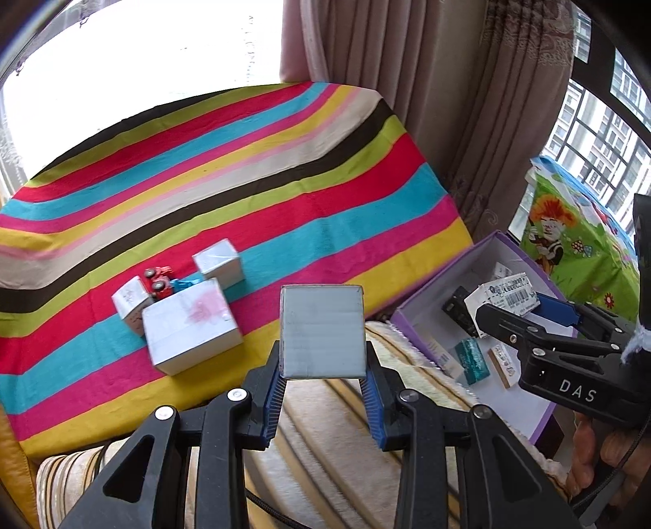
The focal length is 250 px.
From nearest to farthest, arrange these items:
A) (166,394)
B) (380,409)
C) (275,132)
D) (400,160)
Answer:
(380,409) < (166,394) < (400,160) < (275,132)

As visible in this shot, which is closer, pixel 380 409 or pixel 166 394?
pixel 380 409

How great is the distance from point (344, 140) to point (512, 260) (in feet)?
1.286

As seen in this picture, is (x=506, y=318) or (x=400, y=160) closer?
(x=506, y=318)

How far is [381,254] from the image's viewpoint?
31.3cm

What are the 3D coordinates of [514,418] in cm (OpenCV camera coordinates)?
(31.3, 22.5, 26.7)

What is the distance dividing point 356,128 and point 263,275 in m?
0.350

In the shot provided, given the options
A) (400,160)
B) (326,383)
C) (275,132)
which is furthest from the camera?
(275,132)

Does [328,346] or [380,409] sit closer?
[380,409]

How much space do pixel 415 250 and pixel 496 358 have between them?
231mm

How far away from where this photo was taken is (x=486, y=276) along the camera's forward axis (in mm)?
420

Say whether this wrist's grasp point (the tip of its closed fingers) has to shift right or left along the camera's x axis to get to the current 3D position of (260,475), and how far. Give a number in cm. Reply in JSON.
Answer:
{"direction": "left", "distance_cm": 3.3}

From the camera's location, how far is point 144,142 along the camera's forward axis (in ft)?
1.351

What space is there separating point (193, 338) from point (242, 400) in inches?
5.78

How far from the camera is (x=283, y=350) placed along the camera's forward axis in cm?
9.5

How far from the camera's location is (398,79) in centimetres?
47.6

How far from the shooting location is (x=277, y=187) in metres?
0.391

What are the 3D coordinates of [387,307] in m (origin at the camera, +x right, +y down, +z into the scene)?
(0.074, 0.032, 0.275)

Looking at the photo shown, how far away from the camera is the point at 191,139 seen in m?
0.454

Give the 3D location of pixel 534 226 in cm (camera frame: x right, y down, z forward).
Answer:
(51.2, -12.8, 43.1)

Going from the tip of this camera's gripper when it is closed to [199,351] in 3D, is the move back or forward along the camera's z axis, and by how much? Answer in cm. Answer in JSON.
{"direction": "forward", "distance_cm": 6.6}

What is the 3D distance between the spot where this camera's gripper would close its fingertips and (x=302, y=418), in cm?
5.4

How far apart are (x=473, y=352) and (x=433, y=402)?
0.317 meters

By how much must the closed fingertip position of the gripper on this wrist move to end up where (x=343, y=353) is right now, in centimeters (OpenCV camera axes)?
(0.9, -0.6, -3.6)

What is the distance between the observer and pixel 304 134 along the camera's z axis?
0.471 meters

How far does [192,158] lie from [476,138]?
0.917m

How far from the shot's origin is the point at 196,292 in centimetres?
21.9
